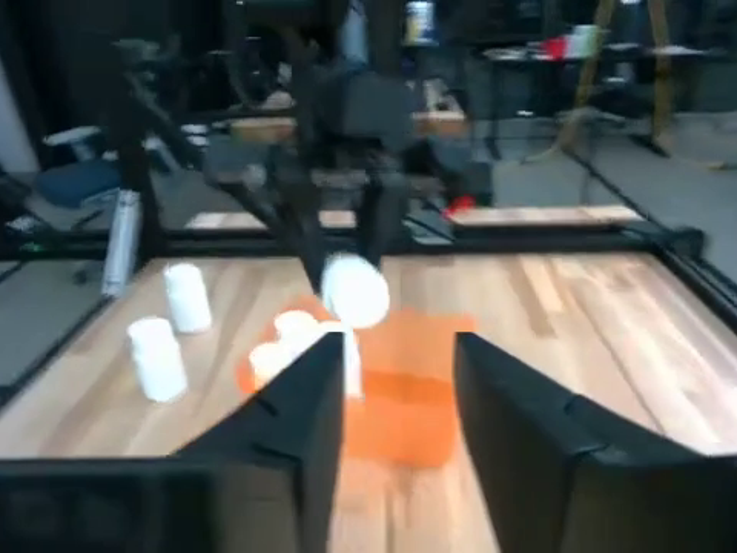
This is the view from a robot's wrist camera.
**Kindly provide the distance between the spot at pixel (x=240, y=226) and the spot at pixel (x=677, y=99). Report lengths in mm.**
Approx. 4578 millimeters

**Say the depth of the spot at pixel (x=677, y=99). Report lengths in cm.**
Approx. 416.1 centimeters

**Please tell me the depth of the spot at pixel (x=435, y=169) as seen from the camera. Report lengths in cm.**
Approx. 35.0 centimeters

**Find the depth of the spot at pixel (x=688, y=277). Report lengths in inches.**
Approx. 24.1 inches

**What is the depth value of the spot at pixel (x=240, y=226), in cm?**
Approx. 81.1 centimeters

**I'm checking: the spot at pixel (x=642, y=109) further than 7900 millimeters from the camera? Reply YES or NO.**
NO

